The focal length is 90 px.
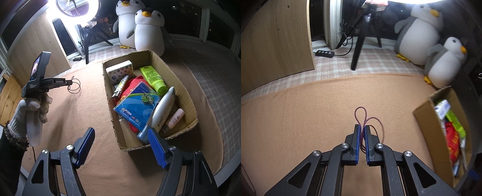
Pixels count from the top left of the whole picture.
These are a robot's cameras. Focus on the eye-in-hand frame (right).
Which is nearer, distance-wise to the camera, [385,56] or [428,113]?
[428,113]

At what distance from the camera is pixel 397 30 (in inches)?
9.68

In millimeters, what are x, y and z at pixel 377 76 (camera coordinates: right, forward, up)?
(41, 240, 72)

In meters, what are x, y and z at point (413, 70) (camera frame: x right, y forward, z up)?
(0.187, 0.289, 0.119)

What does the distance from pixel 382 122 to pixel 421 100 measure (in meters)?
0.139

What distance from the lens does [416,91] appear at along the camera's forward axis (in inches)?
9.28

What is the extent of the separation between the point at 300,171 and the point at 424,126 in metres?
0.226

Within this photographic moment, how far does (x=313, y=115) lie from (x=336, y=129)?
0.058 meters

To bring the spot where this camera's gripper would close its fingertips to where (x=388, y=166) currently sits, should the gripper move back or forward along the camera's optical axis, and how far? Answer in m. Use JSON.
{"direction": "back", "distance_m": 0.077}

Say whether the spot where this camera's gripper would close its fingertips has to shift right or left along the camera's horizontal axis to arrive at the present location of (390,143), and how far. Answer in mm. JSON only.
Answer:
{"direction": "right", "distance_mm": 56}

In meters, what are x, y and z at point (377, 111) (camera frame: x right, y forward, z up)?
(0.032, 0.191, -0.019)

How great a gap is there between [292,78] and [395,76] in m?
0.302

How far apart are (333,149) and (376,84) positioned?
0.187m

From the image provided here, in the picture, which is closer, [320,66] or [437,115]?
[437,115]

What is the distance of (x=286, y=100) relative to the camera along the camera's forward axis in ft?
0.568

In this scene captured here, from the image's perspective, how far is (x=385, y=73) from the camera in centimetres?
24.6

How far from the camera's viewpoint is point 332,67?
0.792 feet

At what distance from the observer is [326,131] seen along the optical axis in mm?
159

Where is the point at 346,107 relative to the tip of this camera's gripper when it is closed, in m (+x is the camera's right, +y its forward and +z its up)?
(-0.031, 0.056, 0.024)

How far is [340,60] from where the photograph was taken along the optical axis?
0.257 metres

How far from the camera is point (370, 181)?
0.124 m

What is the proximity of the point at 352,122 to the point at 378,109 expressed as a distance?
63mm

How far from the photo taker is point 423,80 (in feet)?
0.879

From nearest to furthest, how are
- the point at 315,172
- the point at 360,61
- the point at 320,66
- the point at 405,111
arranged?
1. the point at 315,172
2. the point at 405,111
3. the point at 320,66
4. the point at 360,61

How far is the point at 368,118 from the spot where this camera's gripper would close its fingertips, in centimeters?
5.3

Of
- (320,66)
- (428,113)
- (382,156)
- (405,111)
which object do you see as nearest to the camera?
(382,156)

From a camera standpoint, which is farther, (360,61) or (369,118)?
(360,61)
